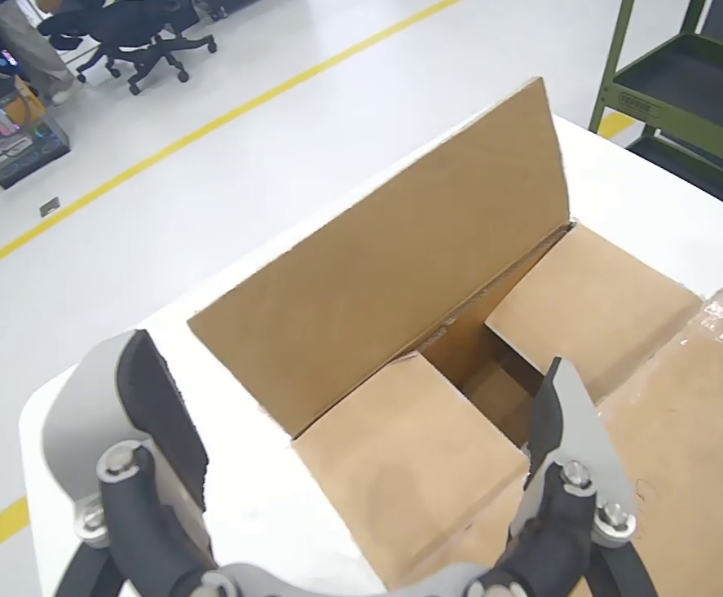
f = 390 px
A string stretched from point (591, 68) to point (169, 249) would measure two hundred twenty-two centimetres.
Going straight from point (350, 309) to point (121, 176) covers two hundred forty-five centimetres.
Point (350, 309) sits twenty-seven centimetres from the camera.
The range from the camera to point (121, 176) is two hundred twenty-one centimetres.
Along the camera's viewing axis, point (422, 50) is two hundred thirty-eight centimetres out.
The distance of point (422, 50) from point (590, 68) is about ninety-two centimetres.
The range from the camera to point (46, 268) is one hundred eighty-five centimetres.
